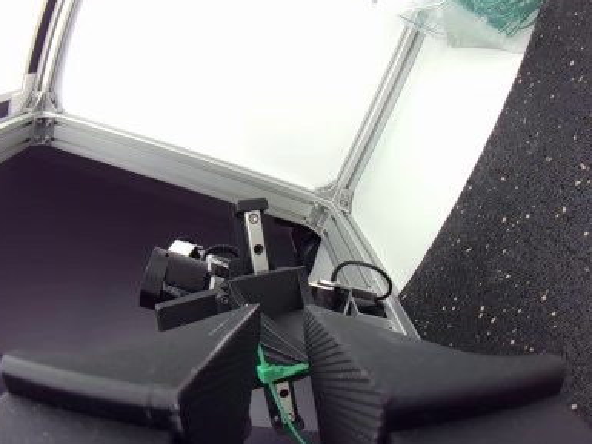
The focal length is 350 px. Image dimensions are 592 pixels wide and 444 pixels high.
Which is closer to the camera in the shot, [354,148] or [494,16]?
[494,16]

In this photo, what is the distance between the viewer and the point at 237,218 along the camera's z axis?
0.23 meters

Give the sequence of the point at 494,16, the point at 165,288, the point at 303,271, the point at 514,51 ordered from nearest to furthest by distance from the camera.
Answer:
the point at 303,271 → the point at 165,288 → the point at 494,16 → the point at 514,51

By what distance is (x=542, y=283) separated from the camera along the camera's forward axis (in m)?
0.29

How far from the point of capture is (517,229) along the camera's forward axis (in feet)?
1.11

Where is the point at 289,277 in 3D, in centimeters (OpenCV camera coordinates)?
(-0.4, 3.3, 20.8)

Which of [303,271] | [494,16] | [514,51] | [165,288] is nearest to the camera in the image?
[303,271]

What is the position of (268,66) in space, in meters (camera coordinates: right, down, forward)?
(-0.058, -0.335, 0.701)

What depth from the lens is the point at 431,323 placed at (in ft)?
1.41

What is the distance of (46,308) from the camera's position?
1207 millimetres

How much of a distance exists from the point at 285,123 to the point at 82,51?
1.659ft

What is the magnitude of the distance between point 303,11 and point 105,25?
438 mm

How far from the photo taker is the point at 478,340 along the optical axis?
344 millimetres

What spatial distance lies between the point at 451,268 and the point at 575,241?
185mm

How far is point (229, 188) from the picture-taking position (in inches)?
30.19

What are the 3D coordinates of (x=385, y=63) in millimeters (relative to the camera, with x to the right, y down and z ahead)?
(206, -362, 725)

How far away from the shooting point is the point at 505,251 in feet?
1.14

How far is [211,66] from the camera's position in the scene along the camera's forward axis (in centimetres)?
68.3

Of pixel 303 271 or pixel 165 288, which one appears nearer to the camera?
pixel 303 271

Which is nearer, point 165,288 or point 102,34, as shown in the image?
point 165,288

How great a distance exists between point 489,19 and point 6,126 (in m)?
0.83

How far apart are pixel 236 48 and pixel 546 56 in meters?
0.59
